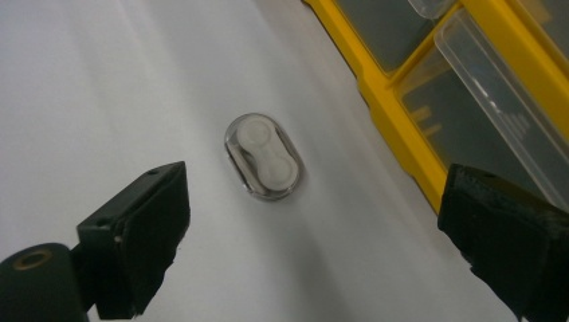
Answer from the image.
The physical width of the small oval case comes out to 40 millimetres.
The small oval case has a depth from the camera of 201 millimetres.
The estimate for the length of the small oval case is 64 millimetres.
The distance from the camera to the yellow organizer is 210 millimetres.
